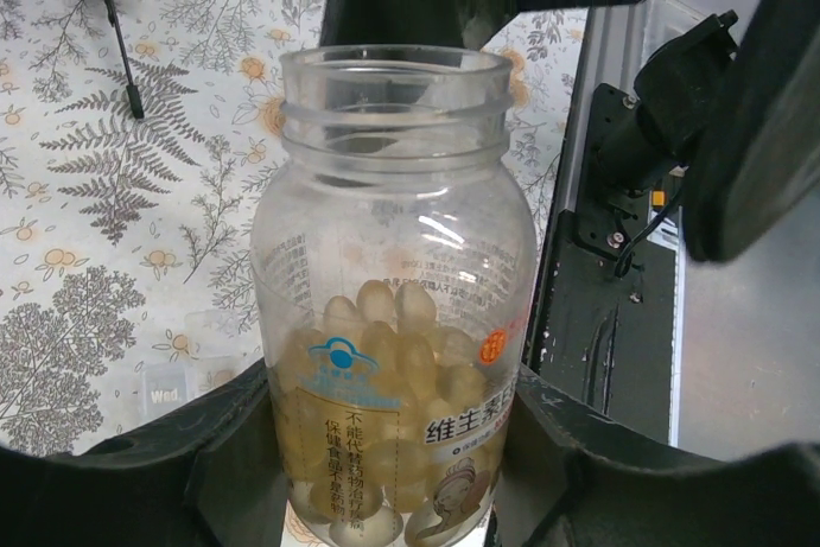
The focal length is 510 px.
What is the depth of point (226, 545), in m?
0.080
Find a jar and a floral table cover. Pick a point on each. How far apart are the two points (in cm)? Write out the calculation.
Jar: at (394, 234), depth: about 7.2 cm
Floral table cover: at (72, 208), depth: about 33.5 cm
Offset across the image: about 22.0 cm
Depth offset = 33.5 - 7.2 = 26.3 cm
Distance = sqrt(offset across the image^2 + depth offset^2) = sqrt(22.0^2 + 26.3^2) = 34.3 cm
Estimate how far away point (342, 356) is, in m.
0.078
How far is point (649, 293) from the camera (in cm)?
44.7
